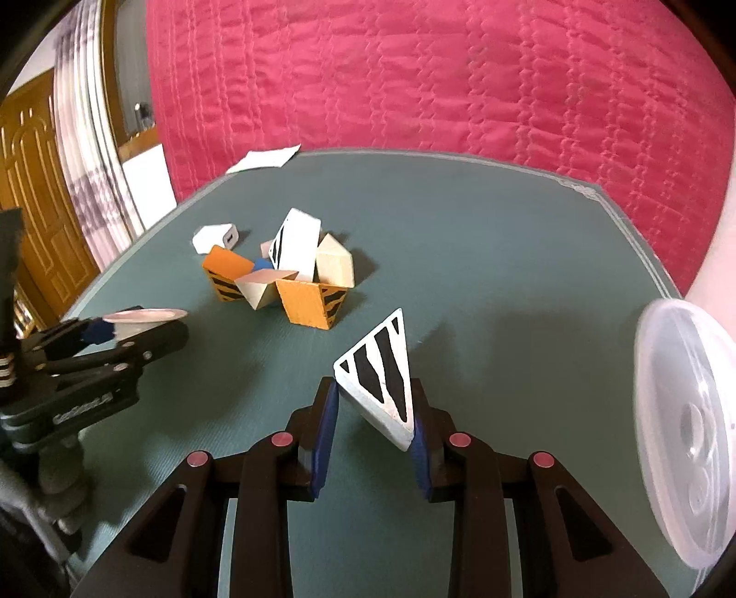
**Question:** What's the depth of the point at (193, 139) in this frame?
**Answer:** Approx. 23.7 in.

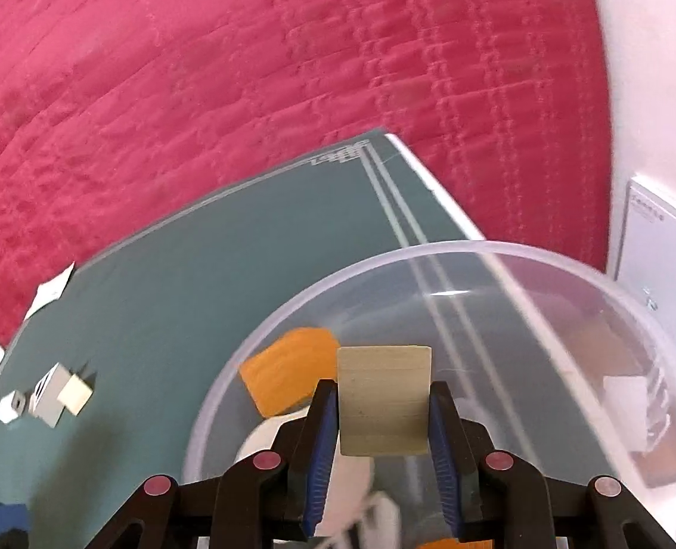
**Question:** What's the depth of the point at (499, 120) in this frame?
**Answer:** Approx. 22.7 in.

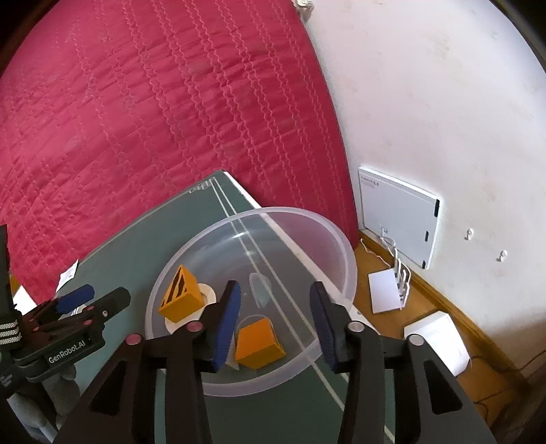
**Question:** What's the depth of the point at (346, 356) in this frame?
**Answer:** Approx. 2.5 in.

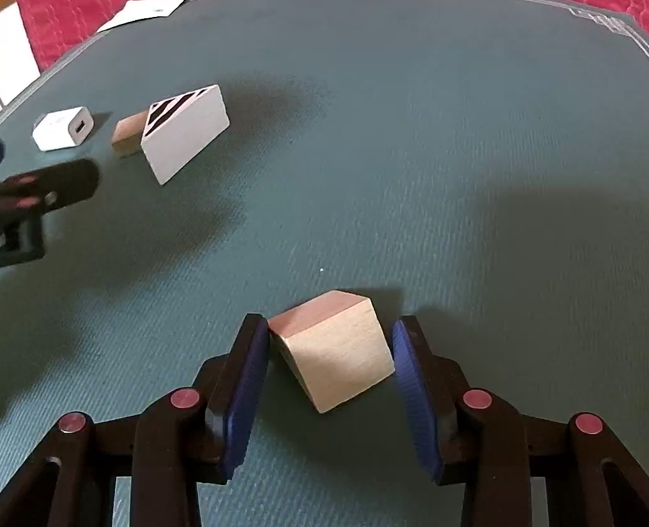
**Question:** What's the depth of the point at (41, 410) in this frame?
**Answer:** Approx. 4.9 in.

